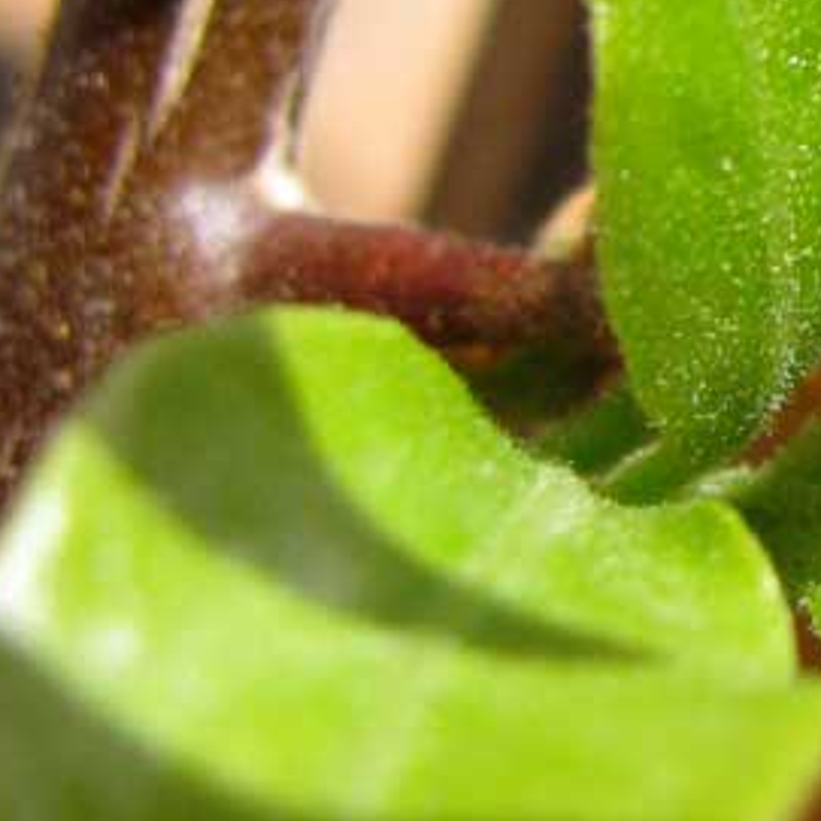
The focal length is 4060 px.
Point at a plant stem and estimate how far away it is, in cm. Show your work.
Position in the image: (419, 283)
Endpoints: (237, 246), (604, 319)
Apparent span = sqrt((604 - 237)^2 + (319 - 246)^2) = 374 px
Actual span ≈ 1.1 cm
Distance from the camera = focal length * actual span / apparent span = 4060 * 1.1 / 374 = 11.9 cm
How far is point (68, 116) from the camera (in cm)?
12.0
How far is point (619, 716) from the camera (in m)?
0.090
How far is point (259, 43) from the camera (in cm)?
12.1
